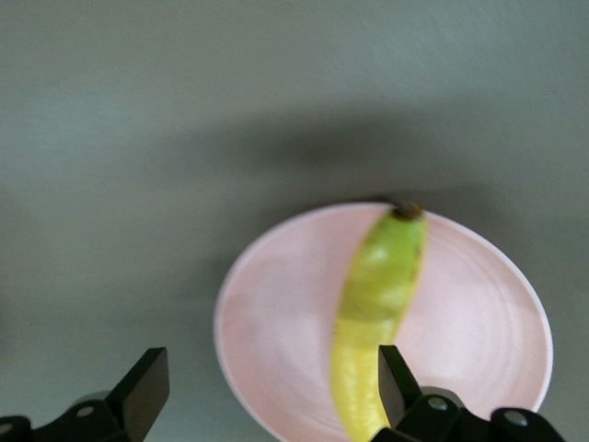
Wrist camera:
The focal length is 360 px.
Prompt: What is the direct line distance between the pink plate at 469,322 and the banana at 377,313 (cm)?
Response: In the real scene, the pink plate at 469,322 and the banana at 377,313 are separated by 6.9 cm, point to point.

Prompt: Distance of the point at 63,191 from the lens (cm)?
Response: From where the picture was taken, the point at 63,191 is about 25.7 cm away.

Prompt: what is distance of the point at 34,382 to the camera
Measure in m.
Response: From the lens, the point at 34,382 is about 0.335 m away.

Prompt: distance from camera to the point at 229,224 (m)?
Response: The range from the camera to the point at 229,224 is 0.238 m.

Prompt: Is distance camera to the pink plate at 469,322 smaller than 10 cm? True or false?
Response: false

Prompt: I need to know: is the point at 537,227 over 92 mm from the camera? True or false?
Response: true

